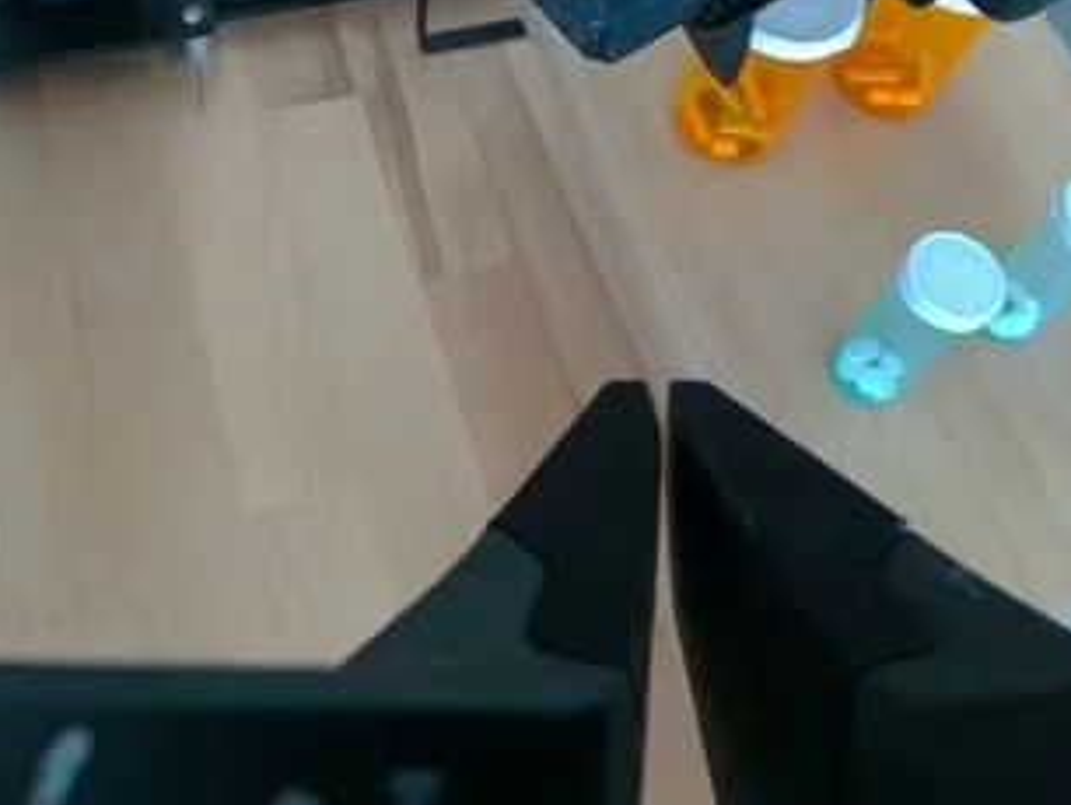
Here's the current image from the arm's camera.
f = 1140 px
check: width of the white cap at pixel (950, 271) < 1.6 cm? Answer yes or no. No
Tell me: the white cap at pixel (950, 271) or the orange bottle at pixel (887, 71), which is nearer the camera? The white cap
How distant is the yellowish bottle at pixel (733, 120) from the orange bottle at pixel (887, 71), in centimetres? Around 6.8 cm
